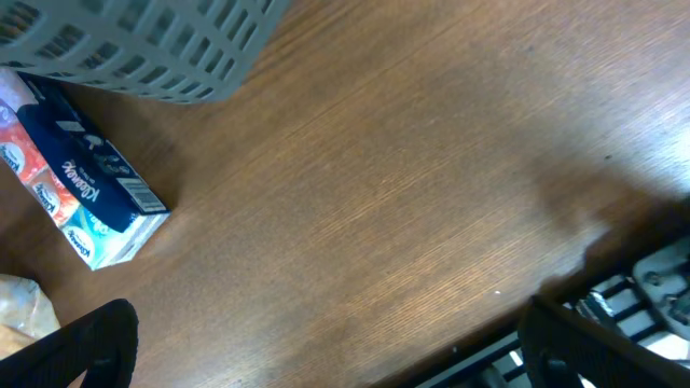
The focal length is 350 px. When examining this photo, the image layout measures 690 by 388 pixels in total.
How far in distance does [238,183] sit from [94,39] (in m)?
0.19

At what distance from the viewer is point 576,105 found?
30.2cm

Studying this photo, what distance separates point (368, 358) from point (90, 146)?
13.66 inches

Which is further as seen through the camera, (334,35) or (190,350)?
(190,350)

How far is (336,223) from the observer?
34.0cm

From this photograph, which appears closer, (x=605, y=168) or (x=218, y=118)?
(x=605, y=168)

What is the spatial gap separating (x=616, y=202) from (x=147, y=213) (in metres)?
0.42

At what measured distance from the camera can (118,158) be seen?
368mm

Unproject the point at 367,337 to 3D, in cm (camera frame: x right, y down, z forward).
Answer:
(1.9, 13.6, 33.4)

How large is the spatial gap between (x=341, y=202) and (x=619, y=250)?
24.5 cm

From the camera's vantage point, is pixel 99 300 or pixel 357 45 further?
pixel 99 300

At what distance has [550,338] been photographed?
83mm

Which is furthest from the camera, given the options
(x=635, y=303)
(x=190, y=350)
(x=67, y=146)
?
(x=190, y=350)

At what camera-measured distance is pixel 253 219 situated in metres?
0.35

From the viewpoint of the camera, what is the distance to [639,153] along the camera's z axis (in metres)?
0.29

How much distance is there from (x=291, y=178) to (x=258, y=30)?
0.447 ft

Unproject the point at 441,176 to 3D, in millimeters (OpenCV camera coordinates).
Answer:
(87, -18, 322)

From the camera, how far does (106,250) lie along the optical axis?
12.75 inches

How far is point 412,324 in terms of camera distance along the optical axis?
1.071 feet

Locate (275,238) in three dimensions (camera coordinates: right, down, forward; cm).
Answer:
(-7.2, 4.3, 35.1)

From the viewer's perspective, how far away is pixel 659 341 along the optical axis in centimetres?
27.6

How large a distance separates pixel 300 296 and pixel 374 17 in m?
0.28

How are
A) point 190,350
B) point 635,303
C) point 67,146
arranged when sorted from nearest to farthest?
point 635,303
point 67,146
point 190,350
